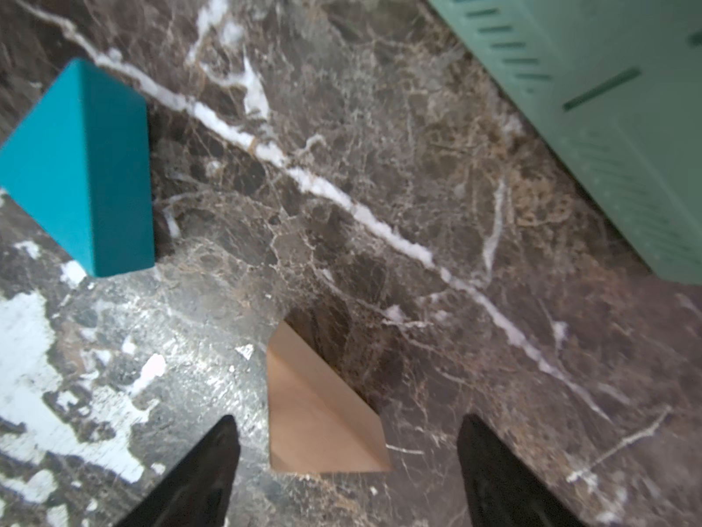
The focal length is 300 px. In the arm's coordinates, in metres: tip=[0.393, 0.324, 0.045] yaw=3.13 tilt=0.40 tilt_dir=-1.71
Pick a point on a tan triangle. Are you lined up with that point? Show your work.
Tan triangle: at (317, 410)
Where the gripper would land: (349, 424)
Offset right in the picture ~ -0.011 m
Offset up in the picture ~ 0.006 m
Picture right, in the arm's axes = (cos(yaw), sin(yaw)) = (cos(3.13), sin(3.13)) = (-1.000, 0.012)
Picture up, in the arm's axes = (-sin(yaw), cos(yaw)) = (-0.012, -1.000)
Move = offset right * picture right + offset up * picture up = -0.011 * (-1.000, 0.012) + 0.006 * (-0.012, -1.000) = (0.011, -0.006) m
Goal = tip + move = (0.393, 0.324) + (0.011, -0.006) = (0.404, 0.318) m
Distance to move = sqrt(0.011**2 + (-0.006)**2) = 0.013 m
Lined up (within 0.02 m)? 0.013 < 0.02, so yes
